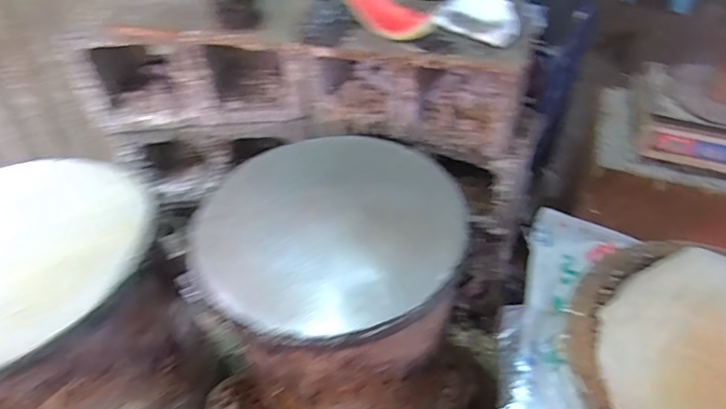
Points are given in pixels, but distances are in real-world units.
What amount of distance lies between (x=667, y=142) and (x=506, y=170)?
45.8cm

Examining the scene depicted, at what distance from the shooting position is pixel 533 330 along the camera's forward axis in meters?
0.704

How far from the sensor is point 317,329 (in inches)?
22.16

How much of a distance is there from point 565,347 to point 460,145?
1.298 feet

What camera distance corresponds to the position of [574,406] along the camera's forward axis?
0.611m

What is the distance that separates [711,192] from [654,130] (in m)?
0.204

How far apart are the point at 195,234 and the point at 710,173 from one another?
1.068 metres

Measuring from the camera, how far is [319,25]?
726 mm

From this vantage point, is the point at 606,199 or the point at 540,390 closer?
the point at 540,390

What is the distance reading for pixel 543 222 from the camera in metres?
0.860

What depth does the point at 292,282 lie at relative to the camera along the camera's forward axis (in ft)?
2.039

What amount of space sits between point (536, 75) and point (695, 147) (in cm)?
42.1

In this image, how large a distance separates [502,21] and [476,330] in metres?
0.857

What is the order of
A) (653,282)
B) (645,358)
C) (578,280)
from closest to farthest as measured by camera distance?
(645,358)
(653,282)
(578,280)

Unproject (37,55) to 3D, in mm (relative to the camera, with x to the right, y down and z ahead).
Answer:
(-588, -269, 914)

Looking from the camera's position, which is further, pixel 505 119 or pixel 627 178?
pixel 627 178

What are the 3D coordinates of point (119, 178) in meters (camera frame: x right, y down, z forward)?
(-0.377, -0.040, 0.772)

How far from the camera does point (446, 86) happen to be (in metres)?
0.913

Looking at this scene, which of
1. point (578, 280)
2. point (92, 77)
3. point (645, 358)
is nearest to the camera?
point (645, 358)

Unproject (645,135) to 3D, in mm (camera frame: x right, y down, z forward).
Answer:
(645, -158, 1035)

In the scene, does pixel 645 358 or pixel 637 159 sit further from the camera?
pixel 637 159

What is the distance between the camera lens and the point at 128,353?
2.145 ft

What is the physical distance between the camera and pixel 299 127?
996 millimetres
